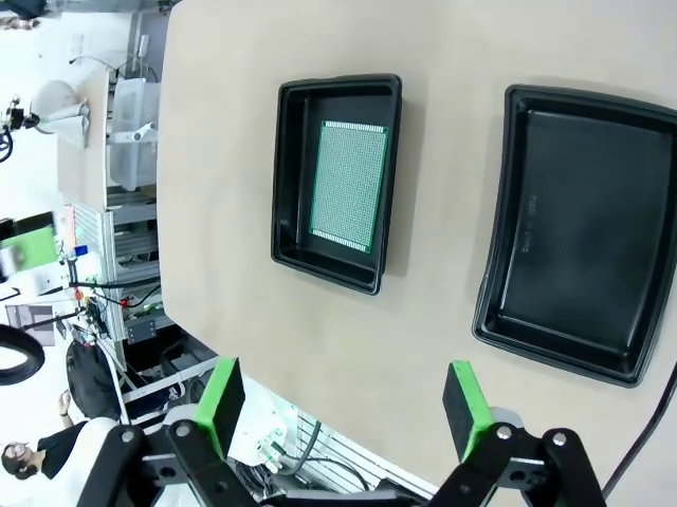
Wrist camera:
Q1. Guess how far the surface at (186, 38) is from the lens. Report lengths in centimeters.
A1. 51 centimeters

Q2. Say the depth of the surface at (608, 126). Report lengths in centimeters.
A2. 21 centimeters

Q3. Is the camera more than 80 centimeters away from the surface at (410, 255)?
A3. No

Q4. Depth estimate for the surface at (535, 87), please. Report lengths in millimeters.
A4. 214 millimeters

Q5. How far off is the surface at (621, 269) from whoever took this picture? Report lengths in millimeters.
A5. 221 millimeters

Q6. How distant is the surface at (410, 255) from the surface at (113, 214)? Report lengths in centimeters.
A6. 150 centimeters

